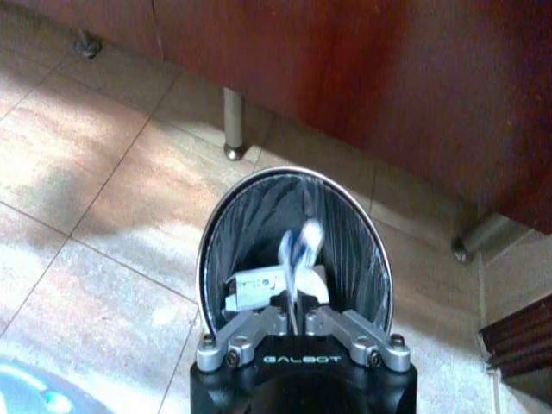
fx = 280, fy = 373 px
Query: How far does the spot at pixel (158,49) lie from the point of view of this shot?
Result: 23.0 inches.
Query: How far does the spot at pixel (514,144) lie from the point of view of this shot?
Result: 17.8 inches.
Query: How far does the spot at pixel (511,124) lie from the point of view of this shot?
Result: 17.2 inches.
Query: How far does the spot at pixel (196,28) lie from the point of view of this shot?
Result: 20.8 inches.
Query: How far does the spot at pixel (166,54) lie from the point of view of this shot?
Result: 23.1 inches.
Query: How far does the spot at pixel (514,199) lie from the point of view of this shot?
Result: 20.0 inches.
